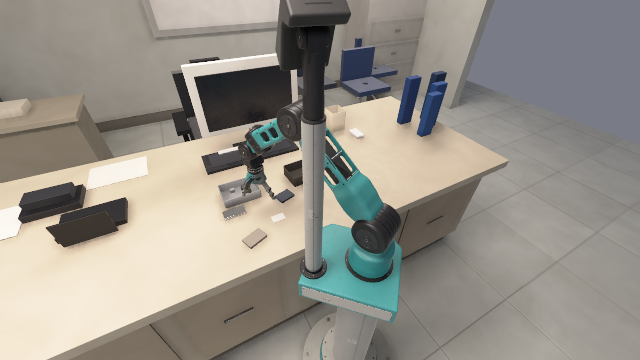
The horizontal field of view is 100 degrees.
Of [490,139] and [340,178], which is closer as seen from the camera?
[340,178]

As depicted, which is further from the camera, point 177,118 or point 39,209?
point 177,118

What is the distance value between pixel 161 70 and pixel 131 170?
7.744 feet

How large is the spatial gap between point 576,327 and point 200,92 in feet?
8.312

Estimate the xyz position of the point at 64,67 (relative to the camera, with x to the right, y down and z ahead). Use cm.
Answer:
(-269.6, -118.7, 284.3)

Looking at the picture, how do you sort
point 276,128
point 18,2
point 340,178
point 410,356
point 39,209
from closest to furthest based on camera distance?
point 340,178
point 276,128
point 39,209
point 410,356
point 18,2

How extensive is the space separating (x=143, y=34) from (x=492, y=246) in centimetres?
403.1

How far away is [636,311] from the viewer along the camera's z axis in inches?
67.17

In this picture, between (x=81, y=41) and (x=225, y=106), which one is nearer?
(x=225, y=106)

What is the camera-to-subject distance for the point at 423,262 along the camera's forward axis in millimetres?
1959

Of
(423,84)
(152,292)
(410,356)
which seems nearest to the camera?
(152,292)

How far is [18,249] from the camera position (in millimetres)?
1087

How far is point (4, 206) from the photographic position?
4.165 ft

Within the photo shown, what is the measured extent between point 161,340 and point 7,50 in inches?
132.42

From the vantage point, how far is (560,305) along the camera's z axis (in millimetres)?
1729

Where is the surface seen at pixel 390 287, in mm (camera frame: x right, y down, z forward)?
(220, 336, 842)

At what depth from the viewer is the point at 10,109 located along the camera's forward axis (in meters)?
1.988

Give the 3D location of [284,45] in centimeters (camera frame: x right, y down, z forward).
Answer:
(-6.3, -23.8, 47.8)

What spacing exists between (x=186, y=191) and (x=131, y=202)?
0.247 m

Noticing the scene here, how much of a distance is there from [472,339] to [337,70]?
400.4cm

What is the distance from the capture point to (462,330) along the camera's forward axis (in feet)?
5.257

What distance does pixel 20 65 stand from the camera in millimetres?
2681

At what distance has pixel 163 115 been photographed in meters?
3.534
